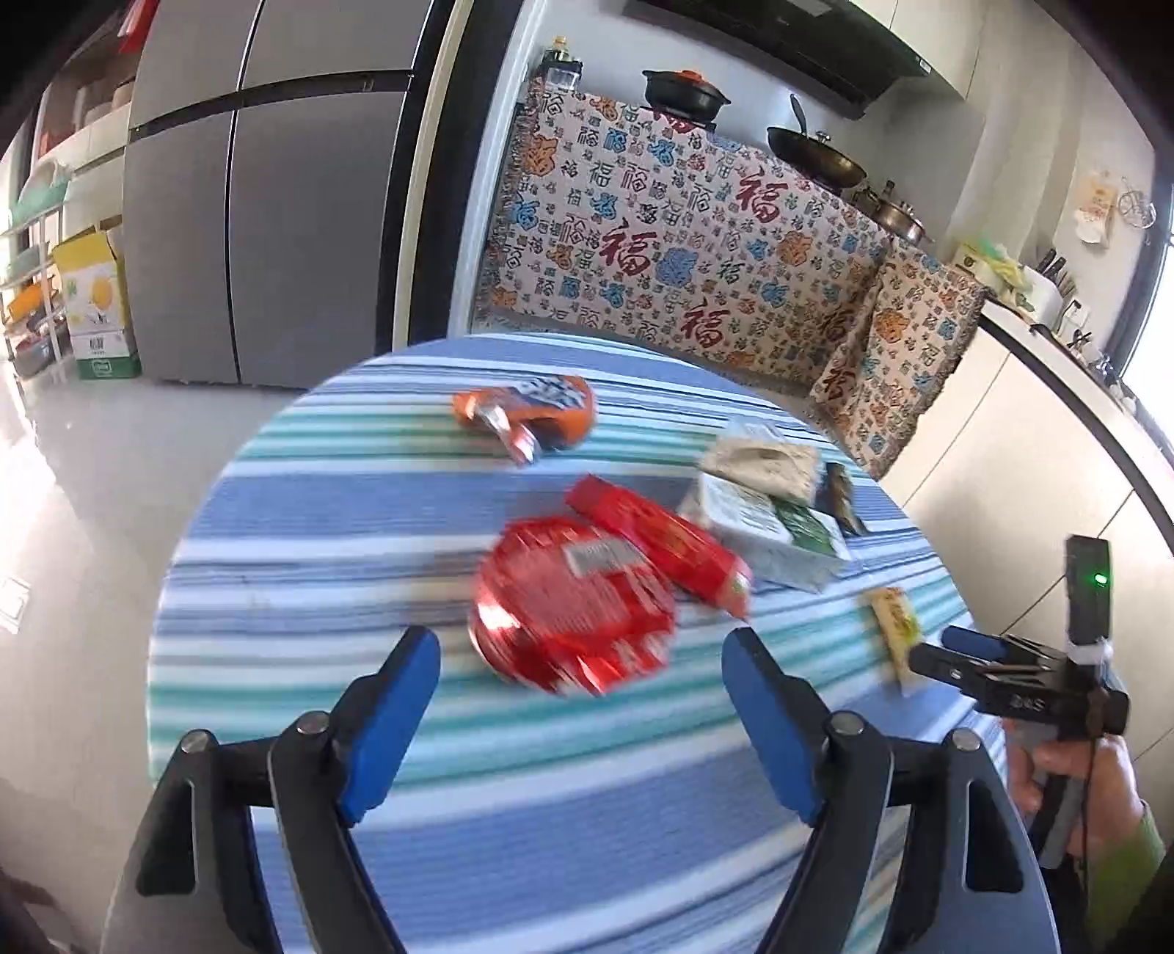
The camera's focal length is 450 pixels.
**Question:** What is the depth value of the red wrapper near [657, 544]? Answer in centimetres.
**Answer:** 25.4 cm.

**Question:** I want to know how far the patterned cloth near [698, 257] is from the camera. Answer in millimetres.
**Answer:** 886 mm.

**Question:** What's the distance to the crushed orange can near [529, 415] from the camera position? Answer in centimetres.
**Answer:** 25.8 cm.

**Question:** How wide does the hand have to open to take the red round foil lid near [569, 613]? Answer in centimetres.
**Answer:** 8.7 cm.

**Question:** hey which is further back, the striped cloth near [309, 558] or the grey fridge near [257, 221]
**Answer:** The grey fridge.

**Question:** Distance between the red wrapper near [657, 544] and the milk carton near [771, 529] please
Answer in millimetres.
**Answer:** 78 mm.

